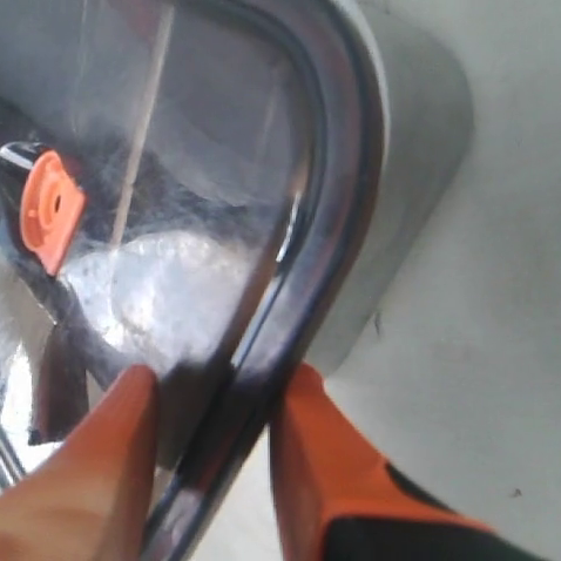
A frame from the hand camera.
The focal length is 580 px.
Q: Measure the sideways offset of the lid seen at (177, 174) from the jaws.
A: left: 0.9 centimetres
Q: Measure the sideways offset of the steel lunch box seen at (188, 150) from the jaws.
A: left: 0.7 centimetres
Q: In the wrist-mounted camera's picture, how far above or below the tool's aim does the steel lunch box seen at (188, 150) appear?
A) down: 4.8 centimetres
B) up: 4.8 centimetres
A: B
Q: How much distance separates the camera from the steel lunch box seen at (188, 150)?
A) 13.2 centimetres
B) 19.2 centimetres
C) 6.3 centimetres
D) 9.1 centimetres
A: A
Q: Homework: given the wrist camera view, must the robot's hand move up or down to point directly at the lid seen at (177, 174)?
A) up
B) down
A: A
